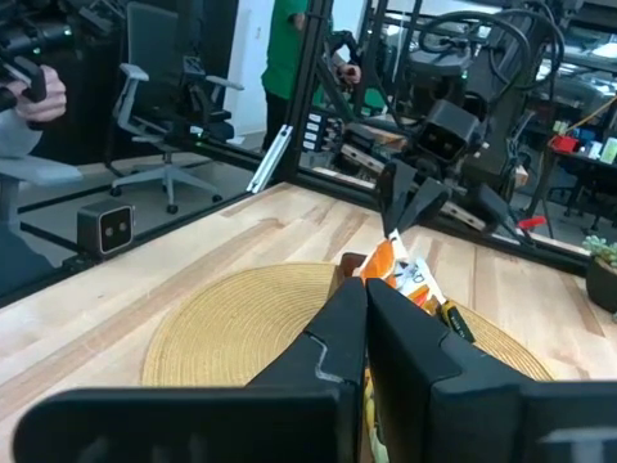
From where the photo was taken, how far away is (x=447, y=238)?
2.317ft

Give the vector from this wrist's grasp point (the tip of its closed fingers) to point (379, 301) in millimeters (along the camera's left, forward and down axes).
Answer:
(2, -19, -4)

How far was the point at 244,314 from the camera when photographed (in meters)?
0.398

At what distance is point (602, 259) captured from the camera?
0.569m

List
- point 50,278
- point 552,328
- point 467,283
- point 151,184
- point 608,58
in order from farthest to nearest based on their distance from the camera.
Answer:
point 608,58 > point 151,184 > point 467,283 > point 552,328 > point 50,278

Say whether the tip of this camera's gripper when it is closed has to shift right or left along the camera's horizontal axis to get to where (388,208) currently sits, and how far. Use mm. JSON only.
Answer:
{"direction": "right", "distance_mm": 61}

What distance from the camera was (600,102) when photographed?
3.696 meters

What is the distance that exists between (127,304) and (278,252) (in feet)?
0.659

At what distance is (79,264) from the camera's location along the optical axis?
0.420 metres

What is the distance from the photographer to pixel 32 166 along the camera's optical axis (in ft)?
2.723

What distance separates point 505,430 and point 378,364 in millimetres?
50

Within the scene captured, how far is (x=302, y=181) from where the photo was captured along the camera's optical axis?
825mm

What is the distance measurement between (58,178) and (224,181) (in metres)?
2.416

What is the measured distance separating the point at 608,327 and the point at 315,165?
56.0 centimetres

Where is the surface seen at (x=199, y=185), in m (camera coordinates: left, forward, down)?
(0.783, 3.085, -0.331)

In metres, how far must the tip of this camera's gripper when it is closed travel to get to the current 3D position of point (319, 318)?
0.032

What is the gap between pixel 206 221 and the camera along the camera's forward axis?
1.913ft

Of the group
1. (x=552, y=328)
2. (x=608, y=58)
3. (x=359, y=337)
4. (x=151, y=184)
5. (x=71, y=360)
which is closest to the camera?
(x=359, y=337)

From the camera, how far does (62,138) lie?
2.793 meters

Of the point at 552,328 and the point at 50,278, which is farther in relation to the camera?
the point at 552,328

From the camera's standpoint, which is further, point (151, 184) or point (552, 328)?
point (151, 184)

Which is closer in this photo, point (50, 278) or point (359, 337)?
point (359, 337)

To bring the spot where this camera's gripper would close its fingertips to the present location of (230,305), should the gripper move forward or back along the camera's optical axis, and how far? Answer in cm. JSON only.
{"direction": "forward", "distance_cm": 30.1}

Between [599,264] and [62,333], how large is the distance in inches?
25.31

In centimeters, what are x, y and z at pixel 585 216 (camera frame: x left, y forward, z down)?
(-245.4, 353.8, -13.1)

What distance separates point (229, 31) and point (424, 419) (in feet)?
12.048

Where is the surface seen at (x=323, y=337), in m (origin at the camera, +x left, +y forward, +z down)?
(-0.003, 0.072, 0.018)
